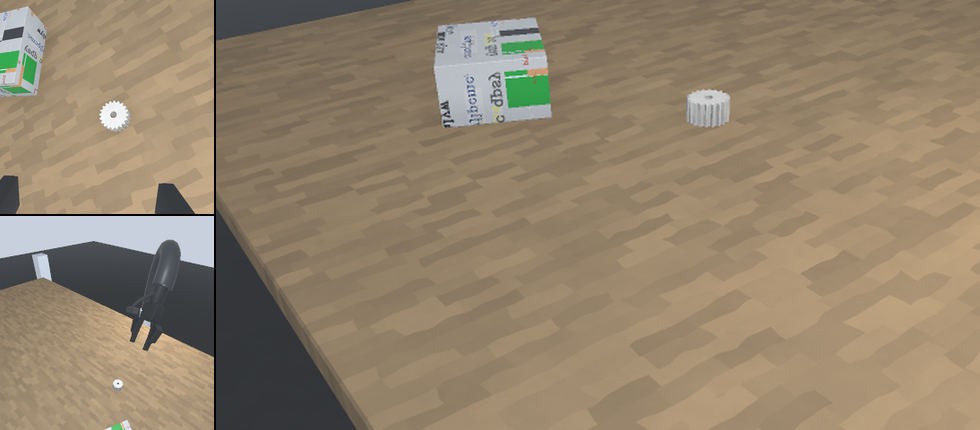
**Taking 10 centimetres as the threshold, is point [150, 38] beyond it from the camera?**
yes

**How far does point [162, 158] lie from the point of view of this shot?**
28.9 centimetres

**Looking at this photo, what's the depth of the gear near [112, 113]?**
30.5 centimetres

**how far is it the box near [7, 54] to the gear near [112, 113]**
20.4 centimetres

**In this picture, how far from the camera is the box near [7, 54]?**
33.3 centimetres

